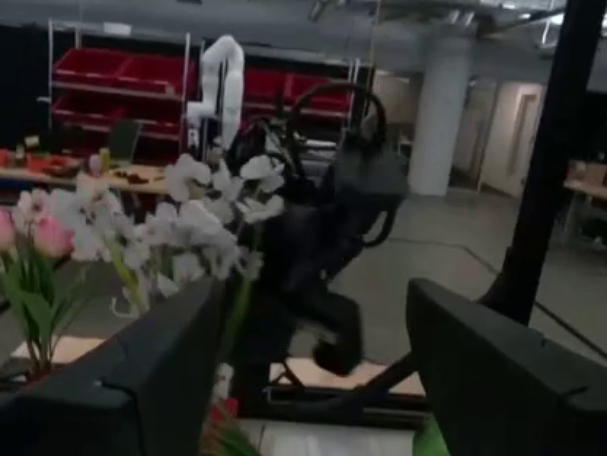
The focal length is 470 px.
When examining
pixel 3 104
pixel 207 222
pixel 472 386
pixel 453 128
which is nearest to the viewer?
pixel 472 386

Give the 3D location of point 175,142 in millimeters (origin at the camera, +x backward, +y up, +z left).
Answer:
(-3673, 682, 1020)

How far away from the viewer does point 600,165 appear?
5.07 m

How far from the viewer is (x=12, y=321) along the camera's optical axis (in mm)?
2467

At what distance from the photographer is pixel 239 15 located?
4.75 meters

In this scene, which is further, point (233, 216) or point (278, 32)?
point (278, 32)

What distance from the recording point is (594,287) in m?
4.36

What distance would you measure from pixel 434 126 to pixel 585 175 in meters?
1.61

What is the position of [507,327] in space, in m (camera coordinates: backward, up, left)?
(-0.081, -0.017, -0.034)

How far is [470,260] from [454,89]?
2.00 meters

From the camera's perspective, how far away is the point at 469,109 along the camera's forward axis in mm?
5503

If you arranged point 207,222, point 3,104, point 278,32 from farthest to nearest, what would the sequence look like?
point 278,32
point 3,104
point 207,222

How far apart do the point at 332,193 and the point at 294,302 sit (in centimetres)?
9.3

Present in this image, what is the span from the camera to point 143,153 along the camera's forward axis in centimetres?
362.1

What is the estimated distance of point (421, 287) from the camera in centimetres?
9.9

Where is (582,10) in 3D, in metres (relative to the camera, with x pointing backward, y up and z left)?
(-0.579, 0.261, -0.335)

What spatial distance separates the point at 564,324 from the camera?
344.8cm

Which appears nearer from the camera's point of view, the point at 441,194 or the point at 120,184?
the point at 120,184

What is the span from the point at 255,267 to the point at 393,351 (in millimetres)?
2520

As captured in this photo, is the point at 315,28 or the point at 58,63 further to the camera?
the point at 315,28

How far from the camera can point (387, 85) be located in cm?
530.4

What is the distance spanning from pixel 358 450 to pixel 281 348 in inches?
14.70

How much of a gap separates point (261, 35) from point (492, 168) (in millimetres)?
3076
